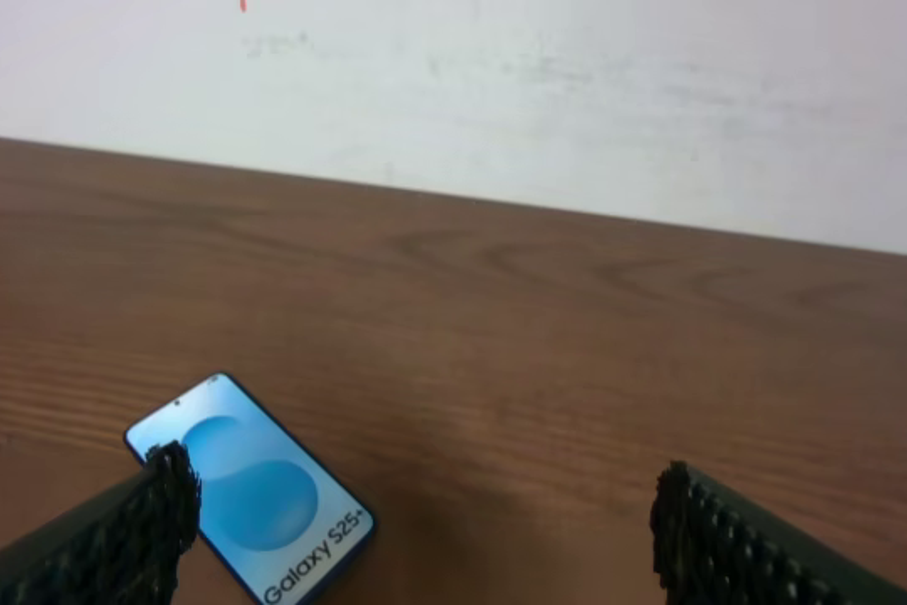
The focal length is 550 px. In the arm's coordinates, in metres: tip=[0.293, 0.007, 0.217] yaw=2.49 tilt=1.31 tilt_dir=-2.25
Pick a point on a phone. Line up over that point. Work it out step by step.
Phone: pixel (289, 526)
Where the gripper would land: below the picture
Error right in the picture ~ -0.053 m
Error up in the picture ~ 0.097 m
Picture right, in the arm's axes = (cos(yaw), sin(yaw)) = (cos(2.49), sin(2.49)) = (-0.795, 0.606)
Picture up, in the arm's axes = (-sin(yaw), cos(yaw)) = (-0.606, -0.795)
Move = error right * picture right + error up * picture up = -0.053 * (-0.795, 0.606) + 0.097 * (-0.606, -0.795) = (-0.017, -0.109) m
New position = tip + move = (0.293, 0.007) + (-0.017, -0.109) = (0.276, -0.102) m
Length of the move = sqrt((-0.017)**2 + (-0.109)**2) = 0.110 m
Lined up to begin with (within 0.02 m)? 0.110 >= 0.02, so no
